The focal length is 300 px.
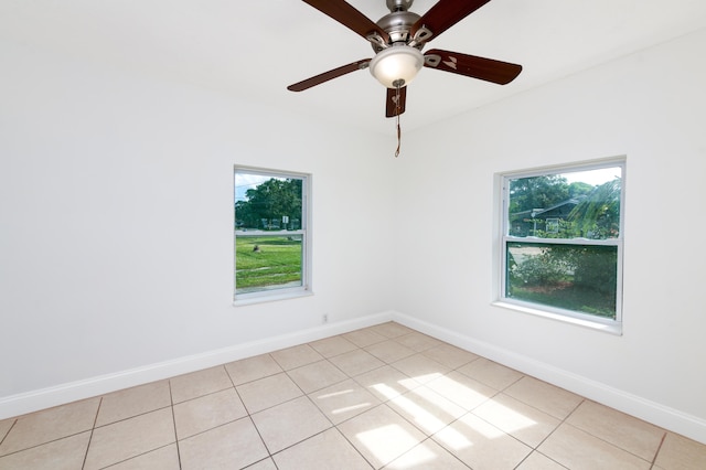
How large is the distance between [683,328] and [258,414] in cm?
295

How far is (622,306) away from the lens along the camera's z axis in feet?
7.32

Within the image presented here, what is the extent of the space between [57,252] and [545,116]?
4.07 meters

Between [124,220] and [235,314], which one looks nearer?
[124,220]

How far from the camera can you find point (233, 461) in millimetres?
1709

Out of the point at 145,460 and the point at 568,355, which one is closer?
the point at 145,460

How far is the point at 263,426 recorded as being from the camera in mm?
2010

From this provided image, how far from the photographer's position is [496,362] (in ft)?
9.64

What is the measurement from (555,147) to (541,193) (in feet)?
1.44

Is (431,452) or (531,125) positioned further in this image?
(531,125)

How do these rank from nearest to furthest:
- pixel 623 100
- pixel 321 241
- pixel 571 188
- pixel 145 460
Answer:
pixel 145 460 < pixel 623 100 < pixel 571 188 < pixel 321 241

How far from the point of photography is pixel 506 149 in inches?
113

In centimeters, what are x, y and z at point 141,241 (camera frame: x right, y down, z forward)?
(-178, 5, 251)

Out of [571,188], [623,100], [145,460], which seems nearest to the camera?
[145,460]

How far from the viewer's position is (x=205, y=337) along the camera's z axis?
2816mm

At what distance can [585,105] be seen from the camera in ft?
7.77

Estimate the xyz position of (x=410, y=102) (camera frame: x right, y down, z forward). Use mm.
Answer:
(578, -1326, 2971)

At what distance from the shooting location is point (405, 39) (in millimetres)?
1522

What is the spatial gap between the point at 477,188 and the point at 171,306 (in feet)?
10.4

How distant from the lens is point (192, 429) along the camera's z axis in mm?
1971

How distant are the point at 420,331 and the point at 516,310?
4.13 ft

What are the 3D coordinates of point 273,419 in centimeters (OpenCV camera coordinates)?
(-56, 129, 208)

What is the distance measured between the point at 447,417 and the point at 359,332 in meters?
1.73
